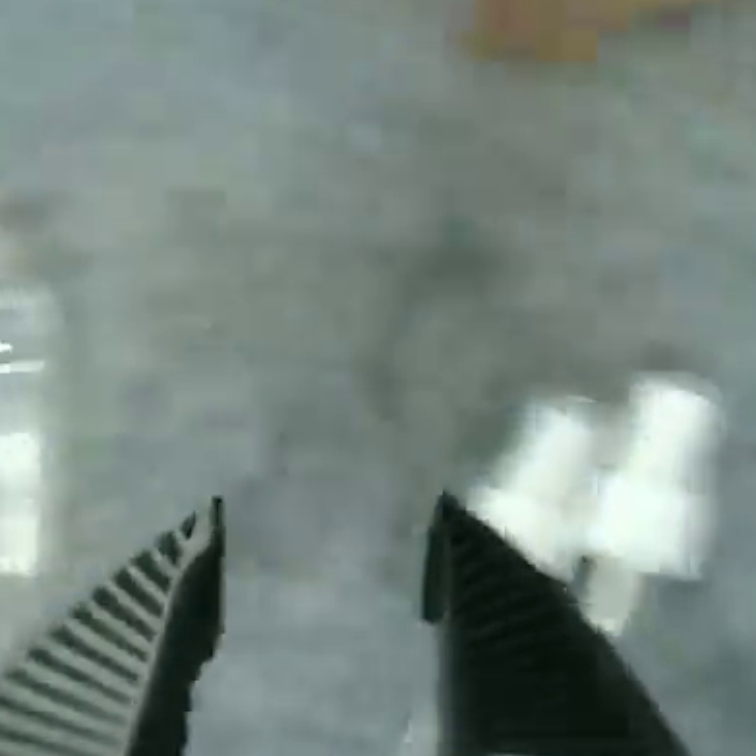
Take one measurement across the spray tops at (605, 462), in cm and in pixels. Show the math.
Actual size ≈ 4.7 cm
Endpoints: (537, 400), (706, 553)
Size in the image = √((706 - 537)² + (553 - 400)²) = 228 px
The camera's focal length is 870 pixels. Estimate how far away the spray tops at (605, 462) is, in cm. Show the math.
Depth = focal length · actual size / size in the image = 870 · 4.7 / 228 = 17.9 cm
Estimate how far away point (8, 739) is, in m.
0.082
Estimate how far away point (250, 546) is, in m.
0.193
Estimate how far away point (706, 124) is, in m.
0.234
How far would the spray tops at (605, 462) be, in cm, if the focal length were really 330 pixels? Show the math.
Depth = focal length · actual size / size in the image = 330 · 4.7 / 228 = 6.8 cm
